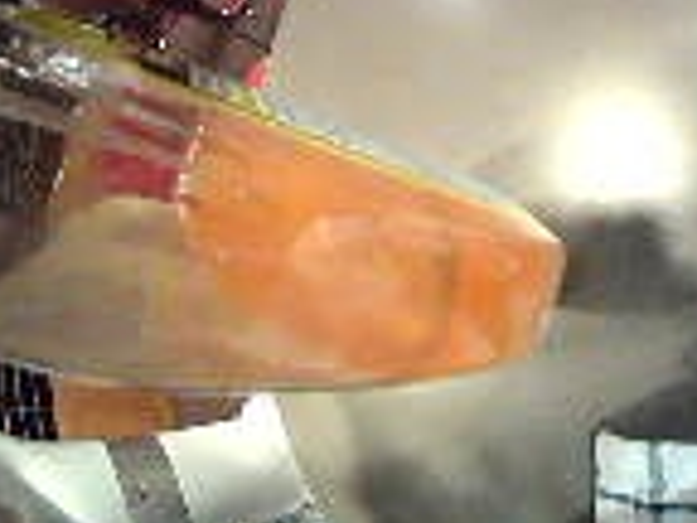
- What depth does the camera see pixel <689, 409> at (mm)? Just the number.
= 76
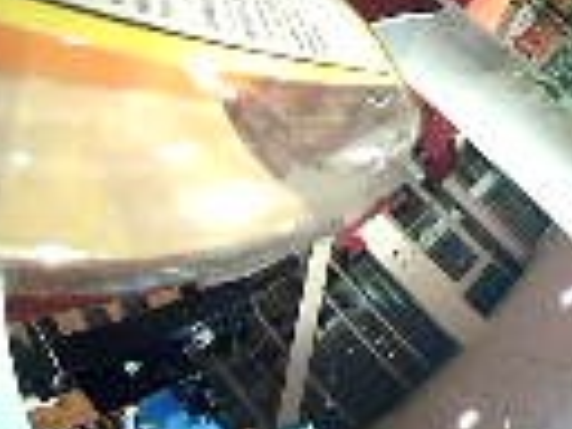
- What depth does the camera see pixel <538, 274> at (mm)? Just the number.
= 4040
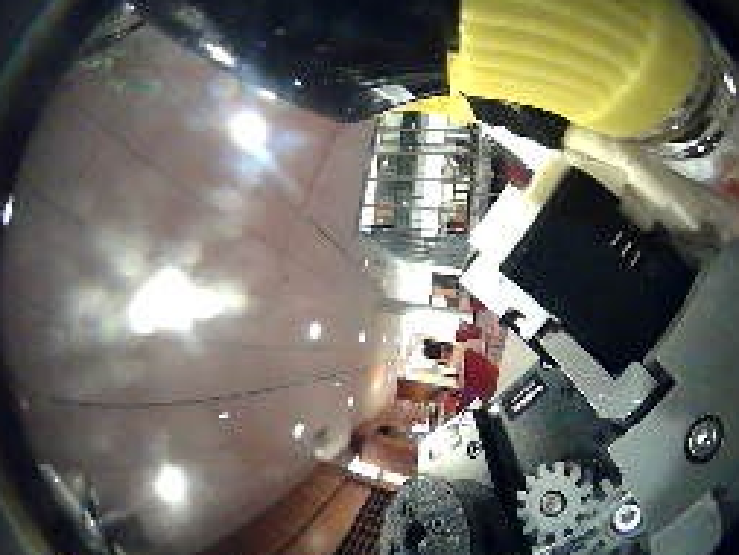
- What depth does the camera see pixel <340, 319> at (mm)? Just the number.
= 4097
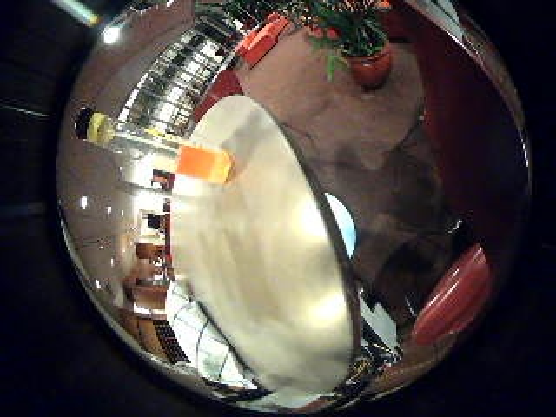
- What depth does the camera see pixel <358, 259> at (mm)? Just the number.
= 638
